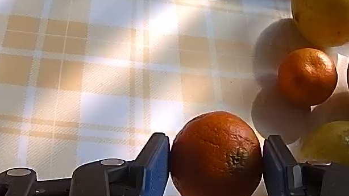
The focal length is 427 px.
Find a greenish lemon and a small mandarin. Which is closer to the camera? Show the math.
Greenish lemon: pixel (344, 149), depth ≈ 19.9 cm
Small mandarin: pixel (307, 76), depth ≈ 23.9 cm
Comparison: 19.9 < 23.9
Answer: greenish lemon
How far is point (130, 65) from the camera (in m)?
0.238
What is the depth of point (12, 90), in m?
0.204
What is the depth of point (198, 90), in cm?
24.2
